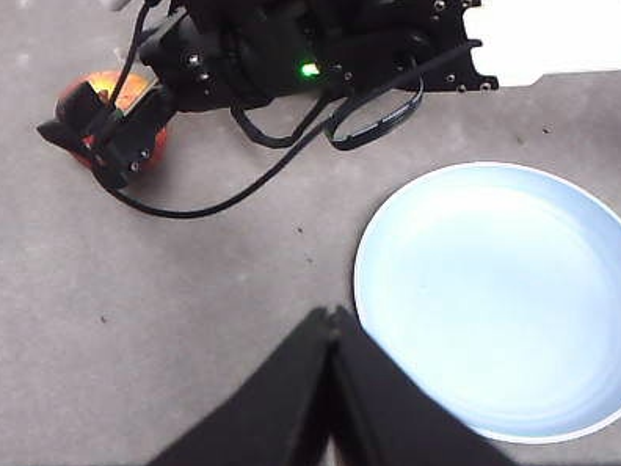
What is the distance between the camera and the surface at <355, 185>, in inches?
21.0 in.
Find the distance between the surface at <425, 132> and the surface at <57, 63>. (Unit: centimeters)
31.4 cm.
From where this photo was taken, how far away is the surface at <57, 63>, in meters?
0.600 m.
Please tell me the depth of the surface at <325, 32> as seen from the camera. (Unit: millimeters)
327 mm.
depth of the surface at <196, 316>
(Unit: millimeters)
478 mm.
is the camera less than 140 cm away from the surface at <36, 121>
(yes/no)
Yes.
